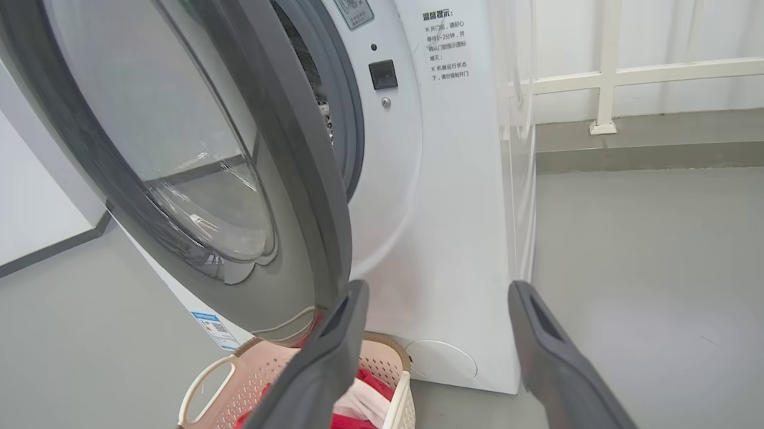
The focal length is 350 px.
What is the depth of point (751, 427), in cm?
45.8
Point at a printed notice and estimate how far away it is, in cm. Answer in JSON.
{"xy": [445, 30], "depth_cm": 25.9}
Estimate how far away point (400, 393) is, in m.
0.431
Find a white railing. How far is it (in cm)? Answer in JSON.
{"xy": [611, 75], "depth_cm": 103.2}
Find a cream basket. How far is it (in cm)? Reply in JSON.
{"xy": [256, 362], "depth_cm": 57.3}
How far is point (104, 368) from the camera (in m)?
0.802
